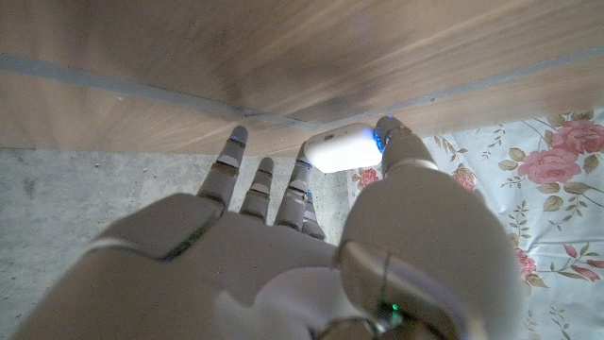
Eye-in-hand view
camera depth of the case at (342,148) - 133mm
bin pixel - no bin visible
